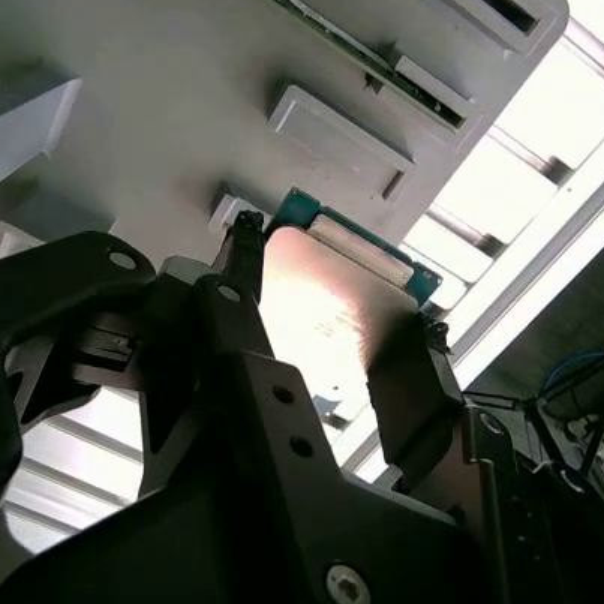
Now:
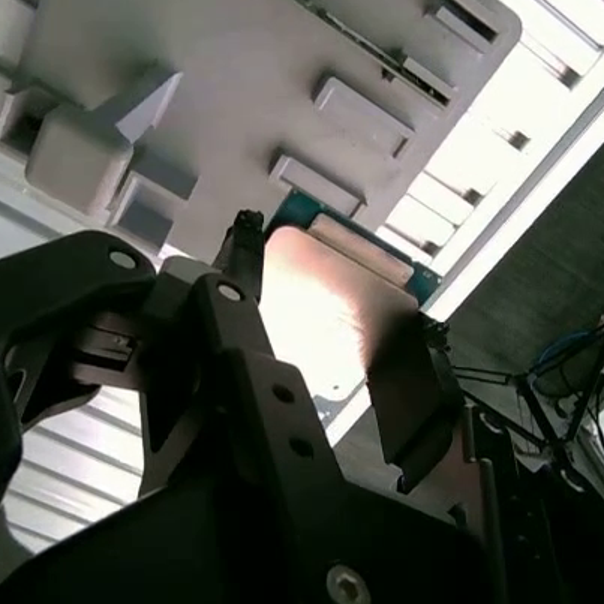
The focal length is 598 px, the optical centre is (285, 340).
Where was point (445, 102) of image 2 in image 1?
[457, 122]
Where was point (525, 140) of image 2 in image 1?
[566, 170]
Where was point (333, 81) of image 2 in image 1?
[295, 91]
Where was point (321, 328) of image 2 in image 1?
moved
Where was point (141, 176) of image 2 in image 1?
[17, 229]
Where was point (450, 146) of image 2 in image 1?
[462, 179]
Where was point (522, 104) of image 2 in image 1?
[562, 124]
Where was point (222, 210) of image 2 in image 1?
hidden
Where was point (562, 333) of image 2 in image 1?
[573, 352]
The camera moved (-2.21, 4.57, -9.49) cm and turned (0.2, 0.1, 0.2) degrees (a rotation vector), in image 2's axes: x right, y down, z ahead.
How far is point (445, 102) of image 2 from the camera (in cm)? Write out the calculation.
Match in image 1: (457, 122)
Lens distortion: small
Corrected for the turn = (457, 122) rotated by (-0.2, -0.1, -0.2) degrees = (455, 124)
Shift in y = 124 − 102 = 22 px
Pixels from centre = 124 − 340 = -216 px
Depth = (focal length × move down − pixels from centre × move ahead) / shift = (598 × 4.57 − (-216) × (-9.49)) / 22 = (2732.86 − 2049.84) / 22 = 683.02 / 22 = 31.0 cm
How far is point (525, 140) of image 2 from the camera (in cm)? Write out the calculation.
Match in image 1: (566, 170)
Lens distortion: small
Corrected for the turn = (566, 170) rotated by (-0.2, -0.1, -0.2) degrees = (564, 171)
Shift in x = 564 − 525 = 39 px
Pixels from centre = 564 − 285 = 279 px
Depth = (focal length × move right − pixels from centre × move ahead) / shift = (598 × (-2.21) − 279 × (-9.49)) / 39 = (-1321.58 − (-2647.71)) / 39 = 1326.13 / 39 = 34.0 cm
